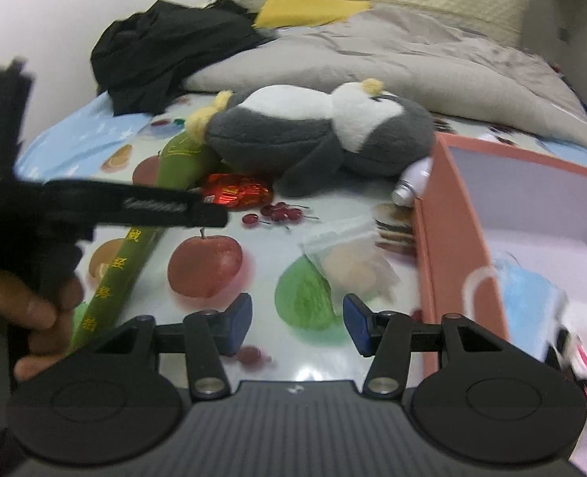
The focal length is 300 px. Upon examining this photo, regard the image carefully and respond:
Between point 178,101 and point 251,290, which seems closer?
point 251,290

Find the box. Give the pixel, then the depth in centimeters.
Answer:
(451, 238), 21.0 centimeters

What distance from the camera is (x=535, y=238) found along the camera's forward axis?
304 millimetres

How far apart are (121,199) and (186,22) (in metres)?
0.748

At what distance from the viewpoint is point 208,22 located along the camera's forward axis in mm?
628

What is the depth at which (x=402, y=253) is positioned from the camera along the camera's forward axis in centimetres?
31.0

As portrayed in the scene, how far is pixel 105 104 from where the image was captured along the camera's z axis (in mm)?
690

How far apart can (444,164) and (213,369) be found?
0.250 m

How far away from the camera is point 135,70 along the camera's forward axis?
566mm

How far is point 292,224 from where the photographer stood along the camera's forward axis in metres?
0.347

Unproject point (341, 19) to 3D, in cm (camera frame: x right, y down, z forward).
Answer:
(25.0, -115.6, 124.2)

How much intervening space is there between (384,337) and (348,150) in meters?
0.299

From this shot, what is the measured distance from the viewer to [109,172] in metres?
0.441

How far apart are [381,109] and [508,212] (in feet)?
0.677

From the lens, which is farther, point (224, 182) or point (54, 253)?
point (224, 182)

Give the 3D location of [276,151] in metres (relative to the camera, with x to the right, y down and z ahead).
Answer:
(-0.020, -0.102, 0.336)

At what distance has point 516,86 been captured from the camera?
0.469 meters

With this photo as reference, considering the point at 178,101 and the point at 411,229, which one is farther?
the point at 178,101
